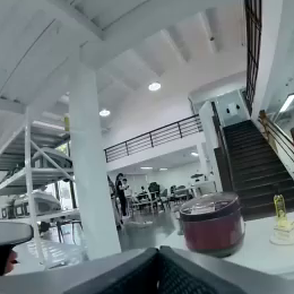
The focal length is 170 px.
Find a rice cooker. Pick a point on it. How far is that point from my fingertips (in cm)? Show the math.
Where the fingertips would meet: at (149, 246), depth ≈ 10.7 cm
Rice cooker: at (211, 224), depth ≈ 58.4 cm
Forward = object depth - fingertip depth = 58.4 - 10.7 = 47.7 cm
Right of the fingertips ≈ 19.6 cm
Down from the fingertips ≈ 15.9 cm
Distance = √(forward² + right² + down²) = √(47.7² + 19.6² + 15.9²) = 54.0 cm
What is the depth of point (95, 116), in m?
1.782
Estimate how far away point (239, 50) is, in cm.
636.4
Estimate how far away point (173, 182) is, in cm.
876.4
